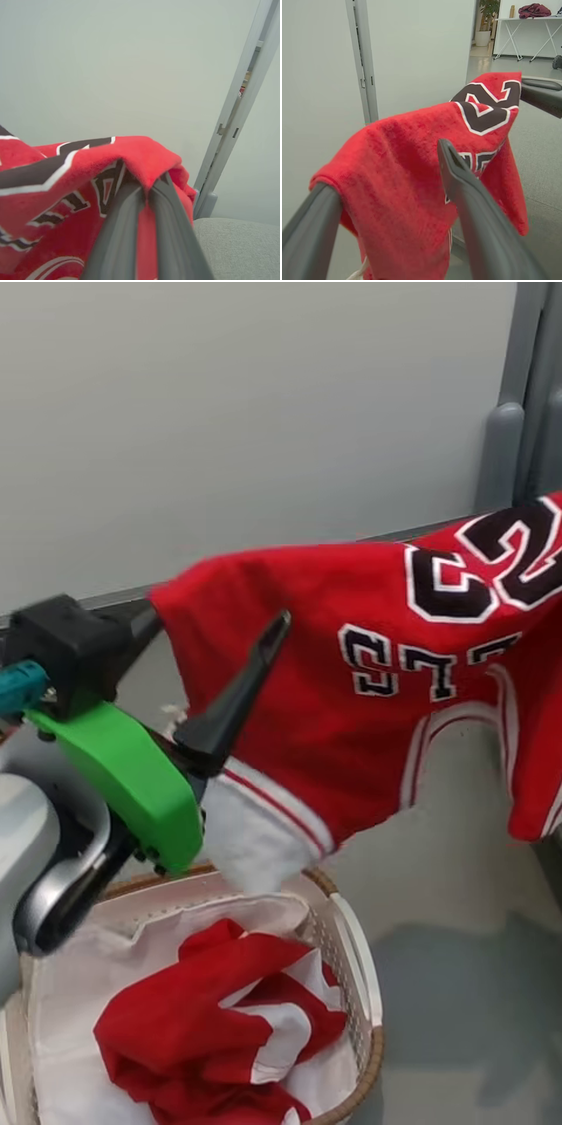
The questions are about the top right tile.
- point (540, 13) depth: 316 centimeters
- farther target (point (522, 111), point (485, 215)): point (522, 111)
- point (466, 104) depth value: 17 centimeters
